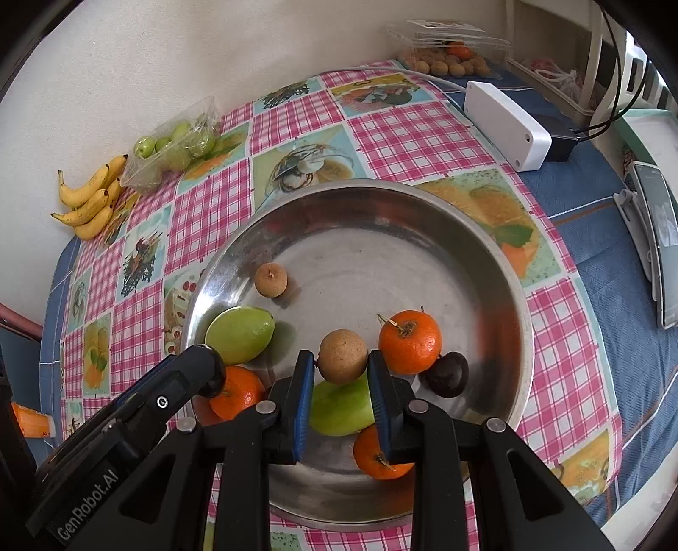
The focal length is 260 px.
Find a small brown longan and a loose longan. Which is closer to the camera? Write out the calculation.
Small brown longan: at (342, 357), depth ≈ 11.3 cm
Loose longan: at (271, 279), depth ≈ 18.2 cm
Comparison: 11.3 < 18.2
Closer to the camera: small brown longan
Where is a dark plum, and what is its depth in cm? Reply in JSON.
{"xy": [446, 374], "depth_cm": 13.4}
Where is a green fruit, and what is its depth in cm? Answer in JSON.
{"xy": [341, 407], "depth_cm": 13.0}
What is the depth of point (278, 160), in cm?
25.9
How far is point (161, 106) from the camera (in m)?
0.300
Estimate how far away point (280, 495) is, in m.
0.124
